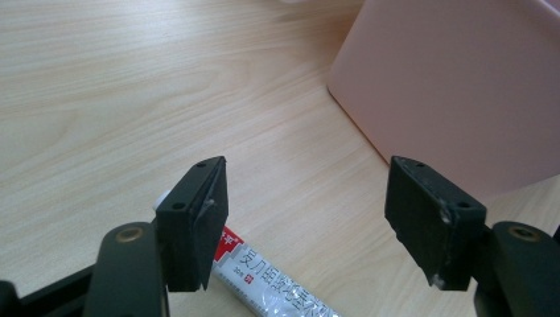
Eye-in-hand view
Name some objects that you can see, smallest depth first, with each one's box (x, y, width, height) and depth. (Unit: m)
- white toothpaste tube: [213, 227, 126, 90], 0.140 m
- pink plastic box: [328, 0, 232, 201], 0.153 m

